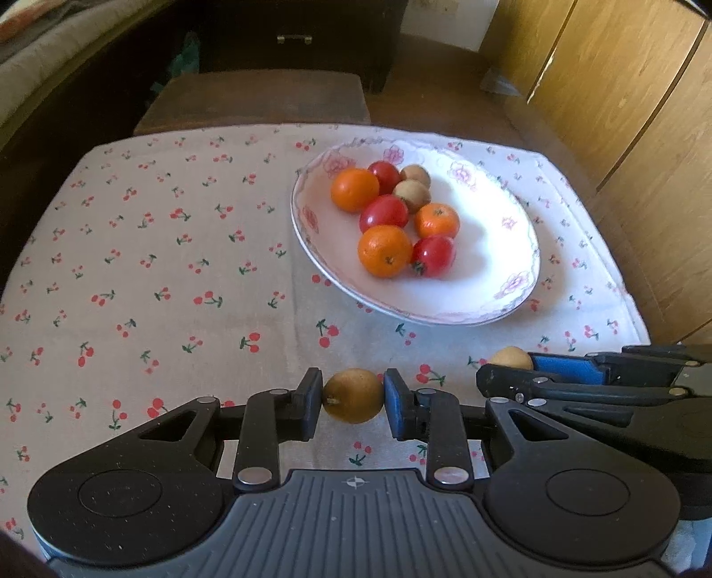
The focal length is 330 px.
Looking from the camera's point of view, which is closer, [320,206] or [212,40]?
[320,206]

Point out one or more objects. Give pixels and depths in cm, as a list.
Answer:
- white floral plate (511, 285): 21.7 cm
- dark wooden stool (258, 100): 33.2 cm
- small round brown fruit (351, 403): 13.7 cm
- cherry-print cloth (155, 267): 20.5 cm

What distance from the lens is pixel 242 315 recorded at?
0.654ft

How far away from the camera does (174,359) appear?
0.176 m

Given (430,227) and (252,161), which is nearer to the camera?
(430,227)

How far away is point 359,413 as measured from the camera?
13.8 centimetres

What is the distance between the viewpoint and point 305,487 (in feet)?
0.189

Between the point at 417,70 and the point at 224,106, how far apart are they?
40.44 inches

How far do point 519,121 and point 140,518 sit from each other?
122.7 cm

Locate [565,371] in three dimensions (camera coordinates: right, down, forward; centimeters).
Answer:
(11.6, 3.8, 15.5)

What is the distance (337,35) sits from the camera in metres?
0.678

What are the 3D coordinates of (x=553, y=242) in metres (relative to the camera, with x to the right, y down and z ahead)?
(0.195, -0.059, 0.285)

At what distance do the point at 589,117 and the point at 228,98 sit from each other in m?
0.846

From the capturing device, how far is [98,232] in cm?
21.0

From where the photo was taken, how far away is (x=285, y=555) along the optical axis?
0.040 metres

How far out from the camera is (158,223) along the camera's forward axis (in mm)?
226

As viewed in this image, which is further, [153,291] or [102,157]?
[102,157]

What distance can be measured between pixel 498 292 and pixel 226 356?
183 millimetres
